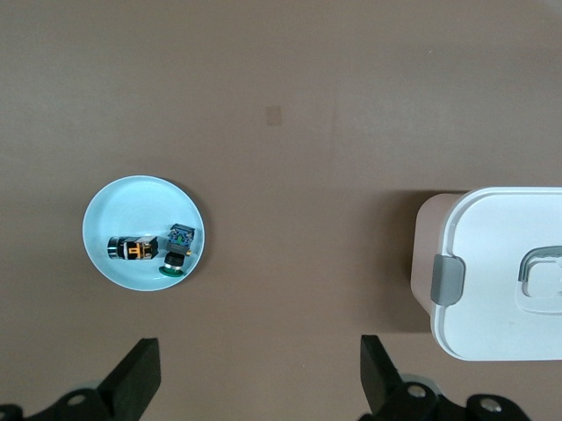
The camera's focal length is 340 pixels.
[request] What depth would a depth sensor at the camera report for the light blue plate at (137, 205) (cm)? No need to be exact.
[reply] 53 centimeters
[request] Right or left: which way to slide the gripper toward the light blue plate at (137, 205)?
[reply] Left
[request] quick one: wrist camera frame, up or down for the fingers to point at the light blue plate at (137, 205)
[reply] Up
